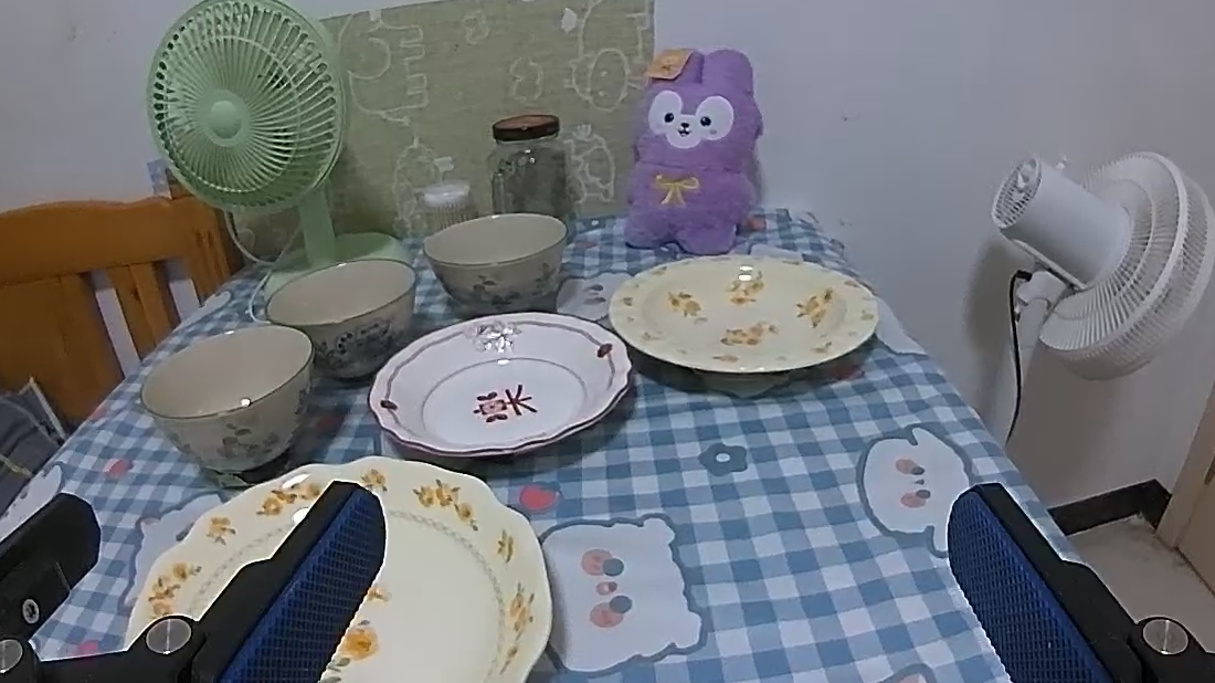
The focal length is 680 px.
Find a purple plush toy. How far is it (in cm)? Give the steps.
Pixel: (691, 191)
Opposite edges: (635, 143), (752, 156)
Apparent size = sqrt((752 - 635)**2 + (156 - 143)**2) = 118 px
True size ~ 12.2 cm
Depth = focal length * true size / apparent size = 680 * 12.2 / 118 = 70.3 cm
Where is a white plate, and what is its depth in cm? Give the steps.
Pixel: (489, 386)
Opposite edges: (372, 410), (629, 359)
Apparent size = sqrt((629 - 372)**2 + (410 - 359)**2) = 262 px
True size ~ 17.2 cm
Depth = focal length * true size / apparent size = 680 * 17.2 / 262 = 44.6 cm
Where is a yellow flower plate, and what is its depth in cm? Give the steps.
Pixel: (716, 316)
Opposite edges: (610, 315), (877, 315)
Apparent size = 877 - 610 = 267 px
True size ~ 19.9 cm
Depth = focal length * true size / apparent size = 680 * 19.9 / 267 = 50.7 cm
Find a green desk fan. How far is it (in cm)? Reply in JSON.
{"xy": [243, 76], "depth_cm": 48.4}
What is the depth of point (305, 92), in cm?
51.3
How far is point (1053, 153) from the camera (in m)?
0.823
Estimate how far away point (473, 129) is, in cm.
74.8
